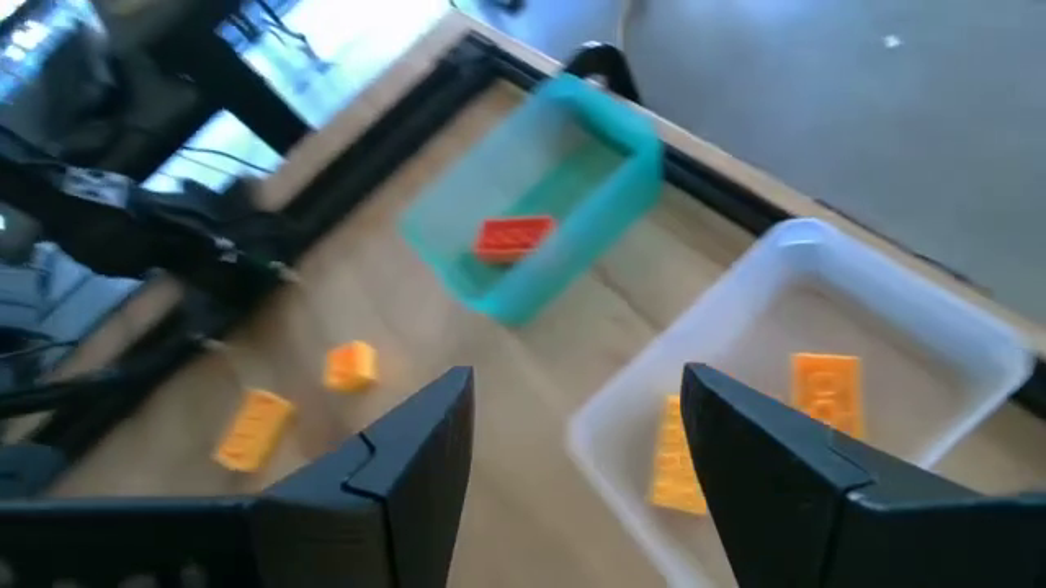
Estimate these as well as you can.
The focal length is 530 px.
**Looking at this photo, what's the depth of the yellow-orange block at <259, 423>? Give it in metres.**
0.46 m

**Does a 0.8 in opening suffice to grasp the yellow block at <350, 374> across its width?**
no

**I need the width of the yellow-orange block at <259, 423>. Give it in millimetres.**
42 mm

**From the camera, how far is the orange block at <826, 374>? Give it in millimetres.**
289 mm

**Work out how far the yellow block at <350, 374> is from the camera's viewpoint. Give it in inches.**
17 in

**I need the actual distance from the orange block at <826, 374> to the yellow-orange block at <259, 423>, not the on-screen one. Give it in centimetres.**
44 cm

